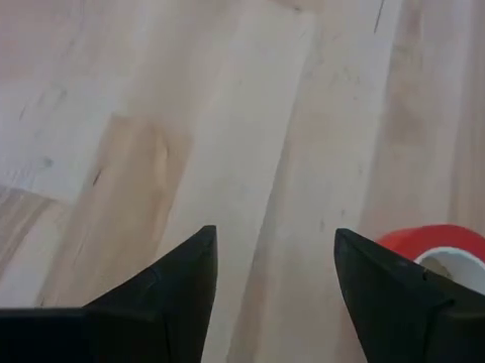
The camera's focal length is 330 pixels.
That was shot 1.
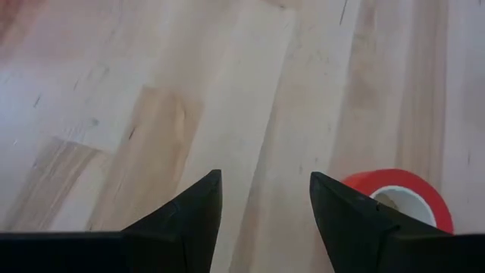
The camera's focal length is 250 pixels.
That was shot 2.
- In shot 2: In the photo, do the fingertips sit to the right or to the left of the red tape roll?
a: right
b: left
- b
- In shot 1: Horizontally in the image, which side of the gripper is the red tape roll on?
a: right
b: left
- a
